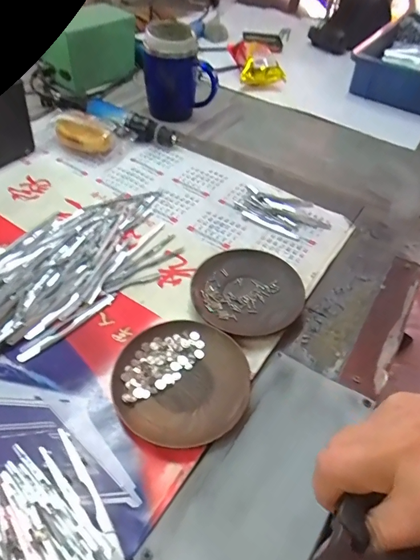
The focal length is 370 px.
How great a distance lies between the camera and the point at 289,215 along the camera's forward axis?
49.7 cm

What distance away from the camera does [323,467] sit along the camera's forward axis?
20.5 centimetres

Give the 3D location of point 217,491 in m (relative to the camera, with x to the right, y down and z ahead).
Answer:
(0.005, 0.155, 0.273)

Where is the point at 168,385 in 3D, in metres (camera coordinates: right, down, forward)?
(-0.036, 0.092, 0.327)

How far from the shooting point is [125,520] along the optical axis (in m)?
0.260

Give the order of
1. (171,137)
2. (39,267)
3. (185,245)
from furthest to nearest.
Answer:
(171,137)
(185,245)
(39,267)

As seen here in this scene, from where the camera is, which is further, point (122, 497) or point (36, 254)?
point (36, 254)

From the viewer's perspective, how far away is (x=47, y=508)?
0.257 m

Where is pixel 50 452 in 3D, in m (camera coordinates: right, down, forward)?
(-0.122, 0.132, 0.286)

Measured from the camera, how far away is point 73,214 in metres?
0.474

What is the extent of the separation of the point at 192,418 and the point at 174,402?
22 millimetres

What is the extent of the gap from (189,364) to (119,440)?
0.085 metres

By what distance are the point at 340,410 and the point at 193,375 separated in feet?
0.421

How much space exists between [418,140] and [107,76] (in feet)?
2.125

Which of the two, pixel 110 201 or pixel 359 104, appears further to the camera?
pixel 359 104

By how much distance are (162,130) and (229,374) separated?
0.425 metres

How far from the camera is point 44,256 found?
1.336ft

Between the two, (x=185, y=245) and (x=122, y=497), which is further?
(x=185, y=245)

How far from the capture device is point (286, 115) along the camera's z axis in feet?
2.344

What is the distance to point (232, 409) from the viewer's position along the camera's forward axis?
304 millimetres

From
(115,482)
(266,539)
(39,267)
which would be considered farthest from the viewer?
(39,267)

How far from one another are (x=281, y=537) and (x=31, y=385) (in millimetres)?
231

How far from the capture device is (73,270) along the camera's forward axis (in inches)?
16.04
